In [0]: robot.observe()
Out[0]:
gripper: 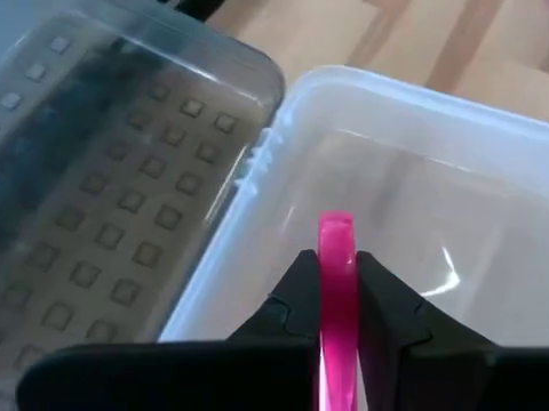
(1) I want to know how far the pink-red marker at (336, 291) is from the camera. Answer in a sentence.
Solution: The pink-red marker at (336, 291) has a depth from the camera of 91 mm.
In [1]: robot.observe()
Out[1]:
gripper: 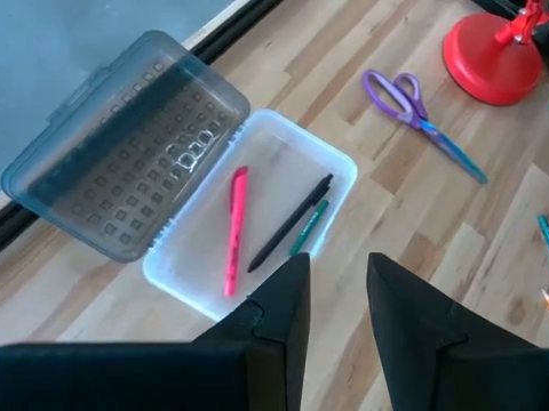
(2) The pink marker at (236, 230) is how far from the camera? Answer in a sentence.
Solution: The pink marker at (236, 230) lies at roughly 394 mm from the camera.
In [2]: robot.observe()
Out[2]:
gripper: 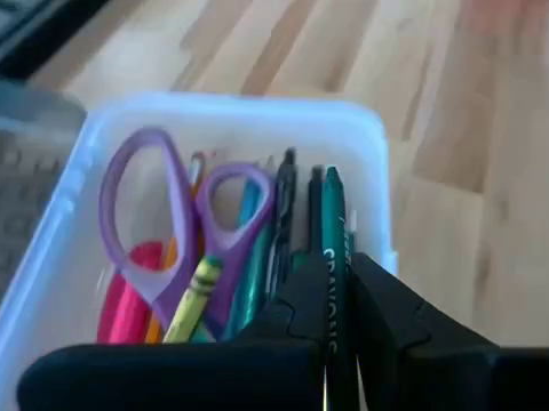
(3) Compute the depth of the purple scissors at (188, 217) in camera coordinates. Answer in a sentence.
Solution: By my estimate, the purple scissors at (188, 217) are 165 mm from the camera.
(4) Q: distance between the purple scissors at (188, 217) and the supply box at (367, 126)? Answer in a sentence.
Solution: distance from the purple scissors at (188, 217) to the supply box at (367, 126) is roughly 115 mm
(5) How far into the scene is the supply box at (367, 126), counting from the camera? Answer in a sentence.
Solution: The z-distance from the camera to the supply box at (367, 126) is 212 mm.
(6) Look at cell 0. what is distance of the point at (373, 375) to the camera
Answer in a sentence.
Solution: In camera coordinates, the point at (373, 375) has a depth of 83 mm.
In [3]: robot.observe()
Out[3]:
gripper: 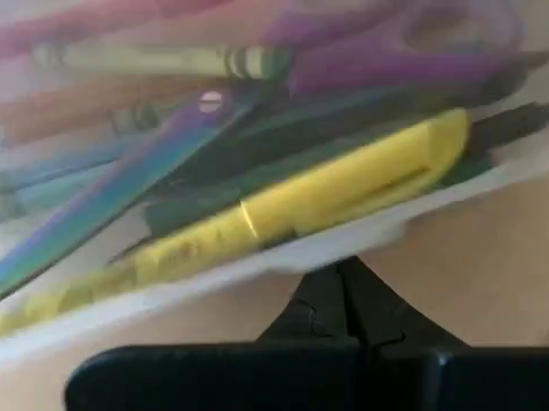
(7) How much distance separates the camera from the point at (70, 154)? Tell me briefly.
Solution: The point at (70, 154) sits 137 mm from the camera.
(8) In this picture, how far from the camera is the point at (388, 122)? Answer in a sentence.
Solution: The camera is separated from the point at (388, 122) by 137 mm.
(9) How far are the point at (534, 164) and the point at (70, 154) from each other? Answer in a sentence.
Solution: Taking depth into account, the point at (534, 164) and the point at (70, 154) are 171 mm apart.
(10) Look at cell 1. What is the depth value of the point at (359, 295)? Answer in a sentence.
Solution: The point at (359, 295) has a depth from the camera of 394 mm.
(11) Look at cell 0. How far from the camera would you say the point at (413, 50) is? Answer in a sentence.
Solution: The estimated depth of the point at (413, 50) from the camera is 193 mm.
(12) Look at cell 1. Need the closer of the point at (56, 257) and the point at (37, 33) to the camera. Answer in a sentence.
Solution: Between the point at (56, 257) and the point at (37, 33), the one more in the foreground is the point at (56, 257).
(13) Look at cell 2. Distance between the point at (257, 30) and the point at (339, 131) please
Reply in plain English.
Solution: Straight-line distance, the point at (257, 30) to the point at (339, 131): 110 mm.
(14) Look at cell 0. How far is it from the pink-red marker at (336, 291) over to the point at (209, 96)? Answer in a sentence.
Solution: The distance of the pink-red marker at (336, 291) from the point at (209, 96) is about 113 mm.
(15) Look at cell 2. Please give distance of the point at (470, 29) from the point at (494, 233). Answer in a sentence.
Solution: From the point at (470, 29) to the point at (494, 233) it is 168 mm.
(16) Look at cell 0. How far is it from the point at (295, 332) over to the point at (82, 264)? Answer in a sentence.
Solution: From the point at (295, 332) to the point at (82, 264) it is 118 mm.
